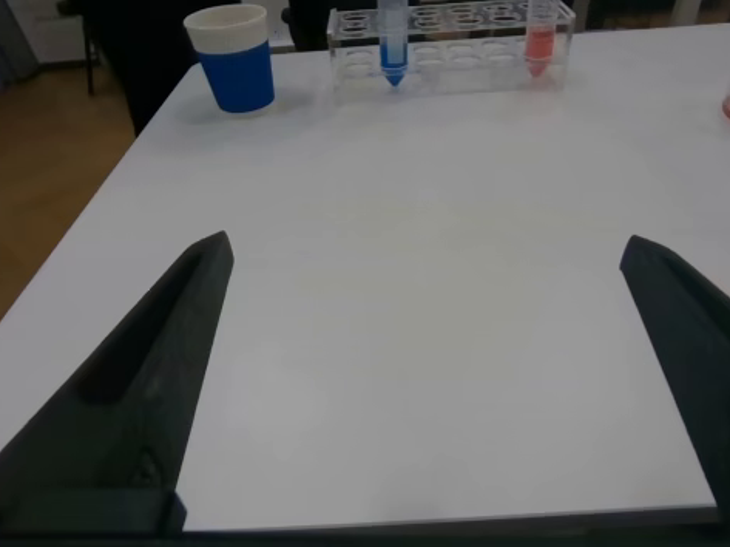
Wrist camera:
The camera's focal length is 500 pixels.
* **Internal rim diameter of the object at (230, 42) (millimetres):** 63
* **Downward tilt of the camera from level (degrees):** 43
